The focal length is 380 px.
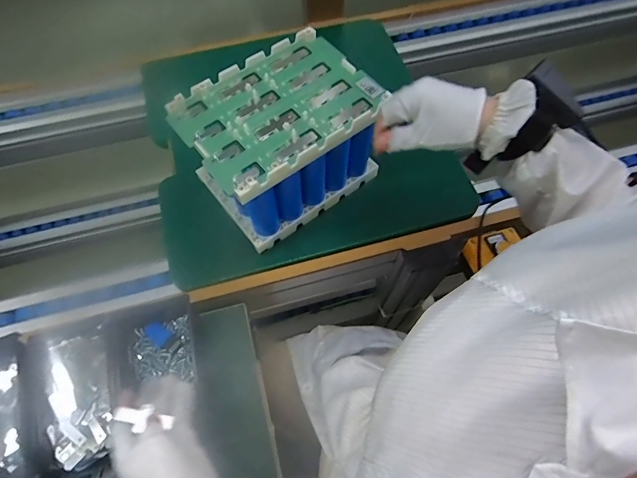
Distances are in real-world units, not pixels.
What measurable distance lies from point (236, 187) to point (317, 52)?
0.816 feet

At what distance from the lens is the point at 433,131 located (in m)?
0.389

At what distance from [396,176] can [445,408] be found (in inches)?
15.67

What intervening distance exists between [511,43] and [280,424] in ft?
2.962

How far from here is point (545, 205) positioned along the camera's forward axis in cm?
39.7

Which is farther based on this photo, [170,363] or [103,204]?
[103,204]

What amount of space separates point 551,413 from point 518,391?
2.9 cm

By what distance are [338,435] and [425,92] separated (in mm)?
396

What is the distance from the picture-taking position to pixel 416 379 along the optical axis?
30.9 cm

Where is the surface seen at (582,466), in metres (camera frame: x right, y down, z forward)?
(0.126, 0.109, 0.174)

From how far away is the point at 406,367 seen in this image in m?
0.325

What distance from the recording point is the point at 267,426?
508mm

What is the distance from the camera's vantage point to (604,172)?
370 millimetres

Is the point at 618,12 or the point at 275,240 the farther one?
the point at 618,12

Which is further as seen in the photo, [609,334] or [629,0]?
[629,0]

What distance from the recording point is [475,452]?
234 mm

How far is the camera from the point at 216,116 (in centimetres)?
48.7

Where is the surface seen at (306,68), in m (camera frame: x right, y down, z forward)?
(-0.017, -0.232, 0.527)

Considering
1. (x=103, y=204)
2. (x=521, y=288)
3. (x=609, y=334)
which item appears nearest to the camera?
(x=609, y=334)

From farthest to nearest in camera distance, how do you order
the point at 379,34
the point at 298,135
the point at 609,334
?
the point at 379,34 → the point at 298,135 → the point at 609,334

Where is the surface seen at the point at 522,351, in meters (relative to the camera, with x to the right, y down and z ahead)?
(0.137, 0.076, 0.250)

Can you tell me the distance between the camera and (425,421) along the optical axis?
0.280m

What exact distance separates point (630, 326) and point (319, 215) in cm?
42.9
